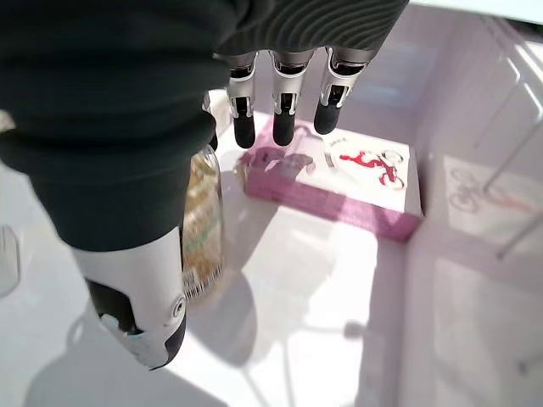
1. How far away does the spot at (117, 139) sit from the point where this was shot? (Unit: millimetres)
About 44 mm.
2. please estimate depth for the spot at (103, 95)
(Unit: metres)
About 0.039 m.
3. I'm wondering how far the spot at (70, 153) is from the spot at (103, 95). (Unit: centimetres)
About 1.1 cm.
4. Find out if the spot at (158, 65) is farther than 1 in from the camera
Yes.
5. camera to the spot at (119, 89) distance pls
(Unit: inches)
About 1.5 in.
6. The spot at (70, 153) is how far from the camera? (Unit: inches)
About 1.7 in.
